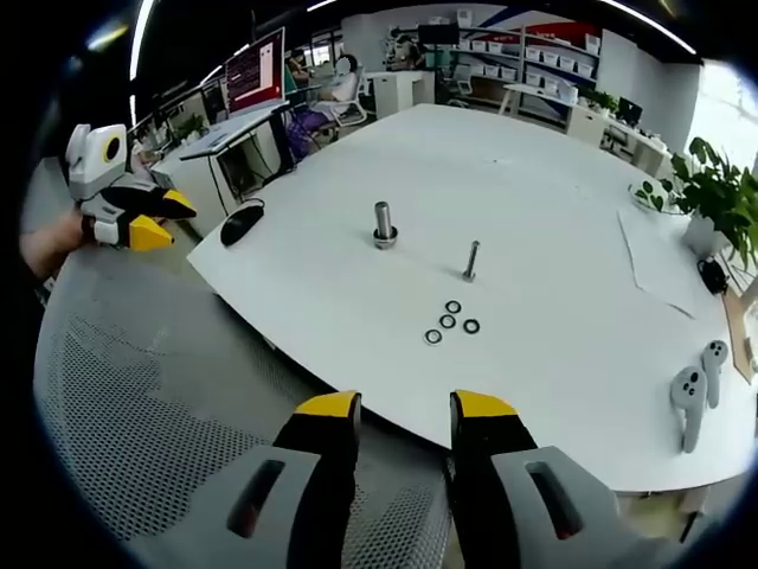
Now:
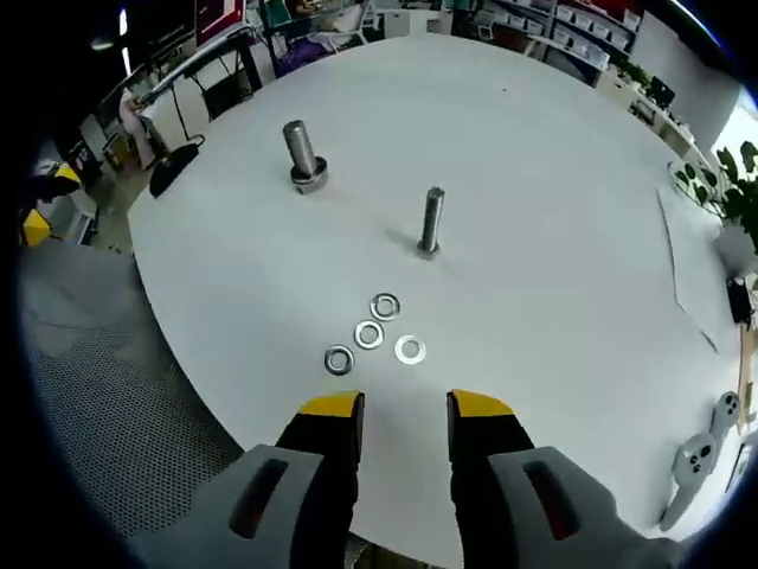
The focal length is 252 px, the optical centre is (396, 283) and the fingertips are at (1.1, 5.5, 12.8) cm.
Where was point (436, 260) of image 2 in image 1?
[475, 282]
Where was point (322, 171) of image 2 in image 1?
[395, 235]
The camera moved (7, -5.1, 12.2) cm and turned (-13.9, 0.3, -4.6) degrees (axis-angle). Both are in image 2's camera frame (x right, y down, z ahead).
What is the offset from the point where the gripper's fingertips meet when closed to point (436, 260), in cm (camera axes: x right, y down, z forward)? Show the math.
In image 1: (475, 282)
Lens distortion: too large to triangulate
Depth by eye: about 17.8 cm
Right of the camera = (x - centre x) * depth / focal length = (436 - 396) * 17.8 / 252 = 2.8 cm
Down from the camera = (y - centre y) * depth / focal length = (260 - 283) * 17.8 / 252 = -1.6 cm
From the fingertips = (right, down, depth) - fingertips = (2.8, -1.6, 17.8) - (1.1, 5.5, 12.8) = (1.7, -7.1, 5.0) cm
Would closing now pinch that exact spot? no
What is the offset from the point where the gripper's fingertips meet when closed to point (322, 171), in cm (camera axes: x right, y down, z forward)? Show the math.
In image 1: (395, 235)
Lens distortion: too large to triangulate
Depth by eye: about 20.0 cm
Right of the camera: about -6.5 cm
Down from the camera: about -10.0 cm
From the fingertips = (right, down, depth) - fingertips = (-6.5, -10.0, 20.0) - (1.1, 5.5, 12.8) = (-7.6, -15.5, 7.2) cm
Would closing now pinch that exact spot? no
